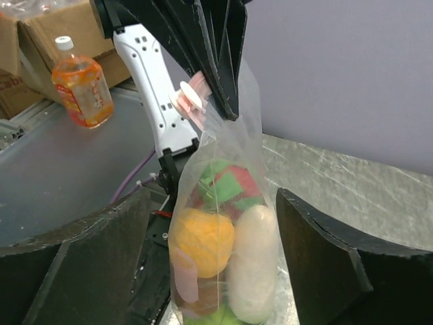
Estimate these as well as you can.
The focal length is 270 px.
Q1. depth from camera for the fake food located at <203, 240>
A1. 217 millimetres.

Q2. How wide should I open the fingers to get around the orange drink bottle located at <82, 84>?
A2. 110 millimetres.

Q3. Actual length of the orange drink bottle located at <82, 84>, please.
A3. 207 millimetres.

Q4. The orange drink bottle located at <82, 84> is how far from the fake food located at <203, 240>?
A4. 526 millimetres.

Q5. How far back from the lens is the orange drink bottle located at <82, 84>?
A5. 586 millimetres.

